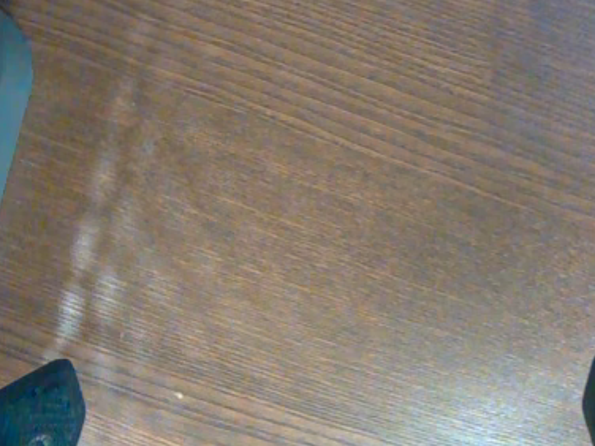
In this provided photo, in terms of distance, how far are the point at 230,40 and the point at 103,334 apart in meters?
0.167

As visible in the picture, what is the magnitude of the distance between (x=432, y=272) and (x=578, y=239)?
72 mm

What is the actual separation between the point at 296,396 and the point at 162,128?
15.4 cm

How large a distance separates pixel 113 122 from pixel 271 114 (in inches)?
3.25

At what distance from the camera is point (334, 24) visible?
247mm

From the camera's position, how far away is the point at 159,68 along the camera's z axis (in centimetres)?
26.3

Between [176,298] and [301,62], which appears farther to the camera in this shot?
[176,298]

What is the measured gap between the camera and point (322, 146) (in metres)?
0.254

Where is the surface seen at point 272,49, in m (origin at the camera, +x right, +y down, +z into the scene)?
(-0.012, -0.086, 0.253)

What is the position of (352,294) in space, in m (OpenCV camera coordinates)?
(0.028, 0.036, 0.260)

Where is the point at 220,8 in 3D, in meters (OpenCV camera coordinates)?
(-0.038, -0.107, 0.255)

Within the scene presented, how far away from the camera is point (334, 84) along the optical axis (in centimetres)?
25.0

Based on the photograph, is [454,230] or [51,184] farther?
[51,184]

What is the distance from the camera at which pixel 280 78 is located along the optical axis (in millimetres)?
254

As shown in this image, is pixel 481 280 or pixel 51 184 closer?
pixel 481 280

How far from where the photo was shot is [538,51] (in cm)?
23.4

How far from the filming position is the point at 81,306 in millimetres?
282

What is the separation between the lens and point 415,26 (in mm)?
241

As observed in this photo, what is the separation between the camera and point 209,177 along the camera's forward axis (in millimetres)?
265

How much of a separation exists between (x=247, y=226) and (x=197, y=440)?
118 millimetres

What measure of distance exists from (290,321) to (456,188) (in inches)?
4.22
